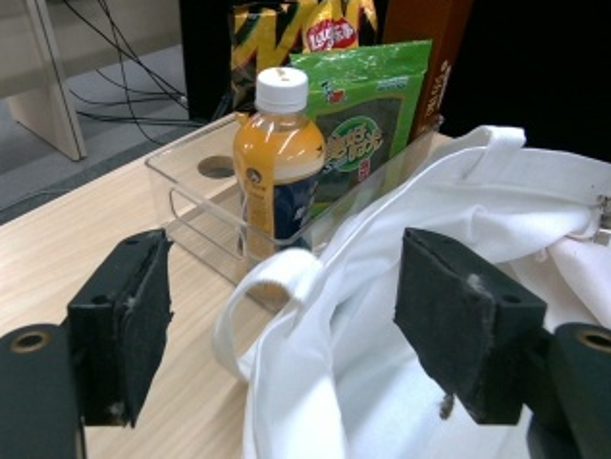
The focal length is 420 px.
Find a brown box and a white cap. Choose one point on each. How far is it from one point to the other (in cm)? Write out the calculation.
Brown box: at (425, 18), depth ≈ 32.6 cm
White cap: at (280, 80), depth ≈ 24.1 cm
Gap in the image plane ≈ 14.4 cm
Depth gap = 32.6 − 24.1 = 8.5 cm
Distance = √(gap in the image plane² + depth gap²) = √(14.4² + 8.5²) = 16.7 cm
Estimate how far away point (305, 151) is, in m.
0.26
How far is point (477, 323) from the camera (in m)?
0.07
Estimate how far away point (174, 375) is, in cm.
29.0
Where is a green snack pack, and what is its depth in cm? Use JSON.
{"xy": [365, 80], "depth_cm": 32.7}
